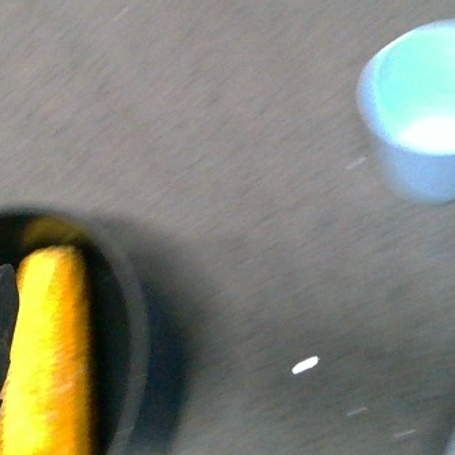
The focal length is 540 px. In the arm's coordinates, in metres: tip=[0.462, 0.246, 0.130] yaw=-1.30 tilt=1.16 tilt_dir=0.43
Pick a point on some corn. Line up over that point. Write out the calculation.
Corn: at (51, 357)
Spot straight below the gripper: (348, 439)
Offset right in the picture ≈ -0.149 m
Offset up in the picture ≈ 0.039 m
Picture right, in the arm's axes = (cos(yaw), sin(yaw)) = (cos(-1.30), sin(-1.30)) = (0.267, -0.964)
Picture up, in the arm's axes = (-sin(yaw), cos(yaw)) = (0.964, 0.267)
Move = offset right × picture right + offset up × picture up = -0.149 × (0.267, -0.964) + 0.039 × (0.964, 0.267) = (-0.002, 0.154) m
Goal = tip + move = (0.462, 0.246) + (-0.002, 0.154) = (0.460, 0.400) m
Distance to move = √((-0.002)² + 0.154²) = 0.154 m
Already lined up (within 0.02 m)? 0.154 ≥ 0.02, so no
